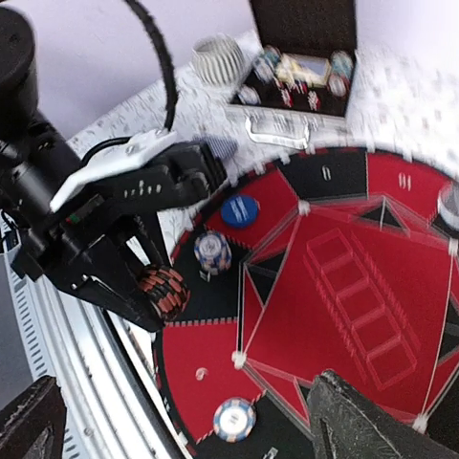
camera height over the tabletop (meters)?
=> 0.35 m
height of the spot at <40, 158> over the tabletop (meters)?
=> 0.25 m
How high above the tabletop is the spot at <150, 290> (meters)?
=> 0.17 m
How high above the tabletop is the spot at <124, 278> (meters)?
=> 0.19 m
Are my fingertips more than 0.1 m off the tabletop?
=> yes
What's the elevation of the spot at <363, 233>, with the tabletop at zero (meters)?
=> 0.00 m
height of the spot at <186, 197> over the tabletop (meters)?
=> 0.24 m
